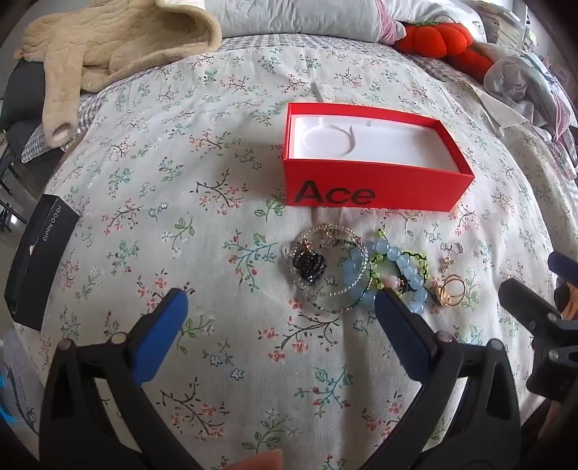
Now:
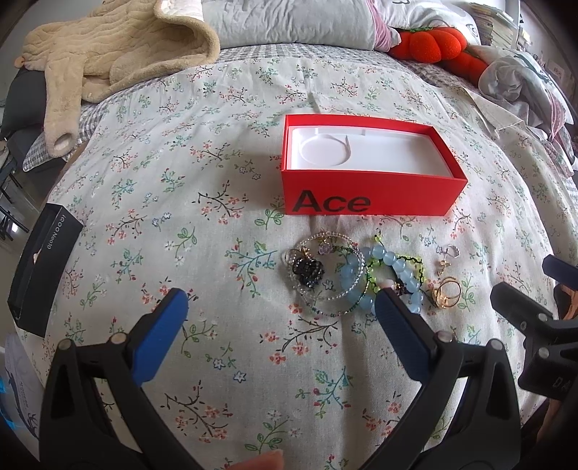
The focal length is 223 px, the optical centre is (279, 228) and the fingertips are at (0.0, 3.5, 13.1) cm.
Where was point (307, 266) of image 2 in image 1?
[308, 260]
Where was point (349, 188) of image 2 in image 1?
[353, 179]
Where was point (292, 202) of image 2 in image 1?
[294, 192]
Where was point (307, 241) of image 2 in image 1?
[308, 233]
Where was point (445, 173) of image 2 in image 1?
[451, 168]
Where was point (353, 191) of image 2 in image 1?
[357, 182]
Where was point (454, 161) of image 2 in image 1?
[461, 155]
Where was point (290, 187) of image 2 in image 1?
[293, 177]
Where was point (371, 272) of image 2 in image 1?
[375, 268]
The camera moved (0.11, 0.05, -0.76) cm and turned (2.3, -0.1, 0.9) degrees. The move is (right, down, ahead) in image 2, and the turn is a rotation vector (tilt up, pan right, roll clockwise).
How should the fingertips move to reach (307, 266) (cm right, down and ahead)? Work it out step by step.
In image 1: (308, 260)
Lens distortion: small
With the camera's turn undone = (308, 260) rotated by (-2.3, 0.1, -0.9) degrees = (309, 269)
Shift in y = 269 - 266 = 3 px, too small to triangulate
Depth by eye ≈ 17.8 cm
Right of the camera = (x - centre x) × depth / focal length = (307 - 279) × 17.8 / 223 = 2.2 cm
Down from the camera = (y - centre y) × depth / focal length = (266 - 228) × 17.8 / 223 = 3.0 cm
From the fingertips = (right, down, depth) - fingertips = (2.2, 3.0, 17.8) - (0.0, 3.5, 13.1) = (2.2, -0.5, 4.7) cm
Would the fingertips close on that exact spot? no
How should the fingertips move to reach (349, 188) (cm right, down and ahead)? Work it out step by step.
In image 1: (353, 179)
Lens distortion: small
With the camera's turn undone = (353, 179) rotated by (-2.3, 0.1, -0.9) degrees = (352, 187)
Shift in x = 352 - 349 = 3 px, too small to triangulate
Depth by eye ≈ 17.6 cm
Right of the camera ≈ 5.8 cm
Down from the camera ≈ -3.3 cm
From the fingertips = (right, down, depth) - fingertips = (5.8, -3.3, 17.6) - (0.0, 3.5, 13.1) = (5.8, -6.8, 4.5) cm
Would the fingertips close on that exact spot? no
